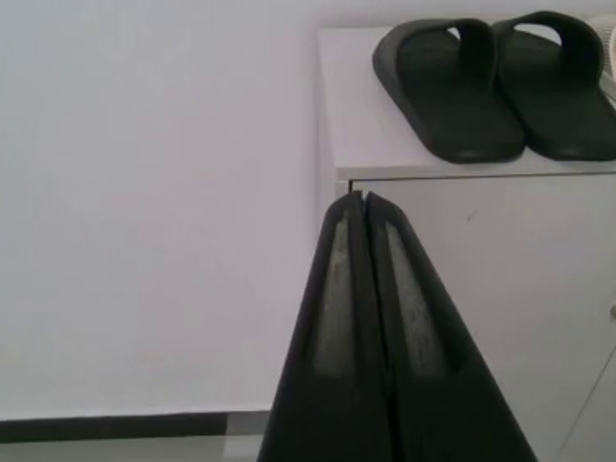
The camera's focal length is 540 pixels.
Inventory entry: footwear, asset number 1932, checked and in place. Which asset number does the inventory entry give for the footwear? Asset number 1932
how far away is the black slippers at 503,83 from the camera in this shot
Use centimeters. Somewhere near 32.7 centimeters.
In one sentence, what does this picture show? A gripper's dark fingers point toward a white cabinet with a pair of black slippers on top, beside a plain white wall.
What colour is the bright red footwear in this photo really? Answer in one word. Black
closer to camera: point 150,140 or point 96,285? Point 150,140 is closer to the camera.
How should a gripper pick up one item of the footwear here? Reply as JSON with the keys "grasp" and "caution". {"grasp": "pinch the strap or the edge of the sole", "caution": "lift gently so the other one isn't knocked off"}
